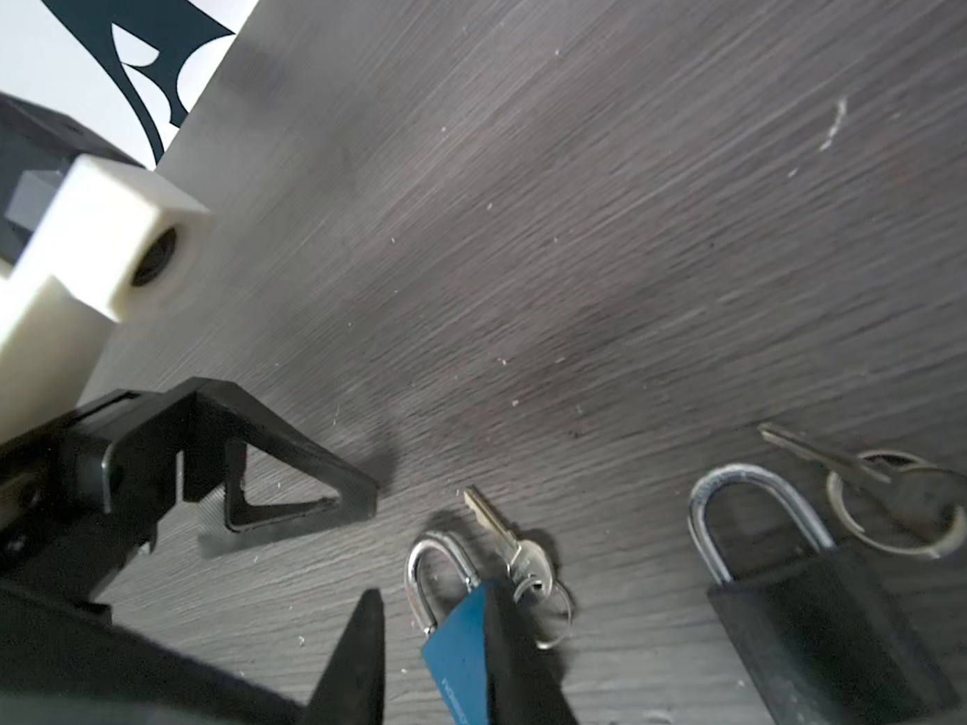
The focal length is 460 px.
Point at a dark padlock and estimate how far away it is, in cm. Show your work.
Position in the image: (842, 667)
Endpoints: (739, 653), (865, 566)
Size in the image = √((865 − 739)² + (653 − 566)²) = 153 px
Actual size ≈ 3.2 cm
Distance from the camera = focal length × actual size ÷ size in the image = 460 × 3.2 ÷ 153 = 9.6 cm
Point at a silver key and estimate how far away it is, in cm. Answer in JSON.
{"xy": [528, 561], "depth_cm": 15.3}
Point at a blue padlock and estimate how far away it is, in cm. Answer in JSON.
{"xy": [454, 647], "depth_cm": 15.0}
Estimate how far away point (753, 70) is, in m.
0.128
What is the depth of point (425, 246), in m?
0.202
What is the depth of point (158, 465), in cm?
15.7
